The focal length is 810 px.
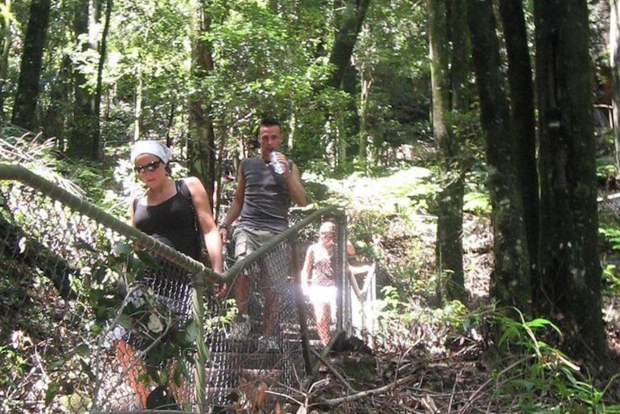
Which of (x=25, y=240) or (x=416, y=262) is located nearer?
(x=25, y=240)

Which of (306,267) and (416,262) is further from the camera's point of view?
(416,262)

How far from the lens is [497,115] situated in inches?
312

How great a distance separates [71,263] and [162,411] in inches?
27.0

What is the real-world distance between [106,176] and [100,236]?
1068 cm

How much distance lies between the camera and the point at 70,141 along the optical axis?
19298 mm

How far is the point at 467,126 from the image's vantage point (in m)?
12.0

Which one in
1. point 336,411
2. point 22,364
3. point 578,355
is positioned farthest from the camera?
point 578,355

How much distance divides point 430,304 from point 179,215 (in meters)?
8.18

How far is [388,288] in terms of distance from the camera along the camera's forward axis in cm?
1117

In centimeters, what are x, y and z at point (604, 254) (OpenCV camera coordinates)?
(426, 69, 1171)

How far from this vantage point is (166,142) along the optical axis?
15.3m

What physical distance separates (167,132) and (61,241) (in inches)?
486

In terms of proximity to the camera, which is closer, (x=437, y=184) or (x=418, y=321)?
(x=418, y=321)

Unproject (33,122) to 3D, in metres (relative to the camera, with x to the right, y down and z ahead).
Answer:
(-4.71, -1.44, 13.74)

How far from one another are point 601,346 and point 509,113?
8.57 feet

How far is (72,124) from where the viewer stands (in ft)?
64.2

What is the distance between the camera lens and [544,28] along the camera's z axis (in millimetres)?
6616

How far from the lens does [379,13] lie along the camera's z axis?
21.3 meters

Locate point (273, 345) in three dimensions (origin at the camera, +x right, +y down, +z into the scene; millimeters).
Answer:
(-215, 812, 4744)

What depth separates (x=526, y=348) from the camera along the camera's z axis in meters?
5.79

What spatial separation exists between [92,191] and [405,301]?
4.99 metres

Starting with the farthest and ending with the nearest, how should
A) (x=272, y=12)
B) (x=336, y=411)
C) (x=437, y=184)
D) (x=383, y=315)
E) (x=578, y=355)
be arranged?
(x=272, y=12), (x=437, y=184), (x=383, y=315), (x=578, y=355), (x=336, y=411)
